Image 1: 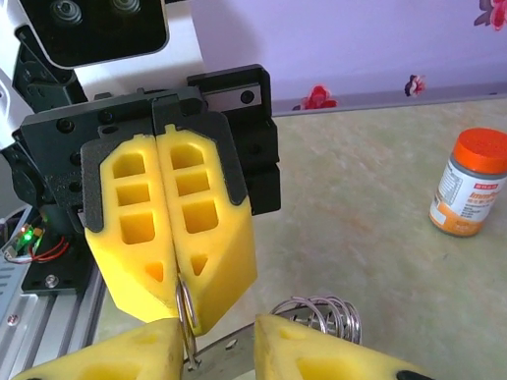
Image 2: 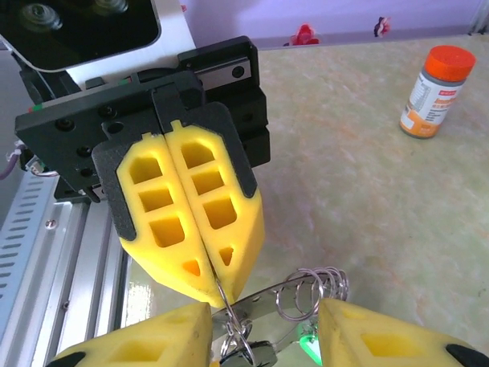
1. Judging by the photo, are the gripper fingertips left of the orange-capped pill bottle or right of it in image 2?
left
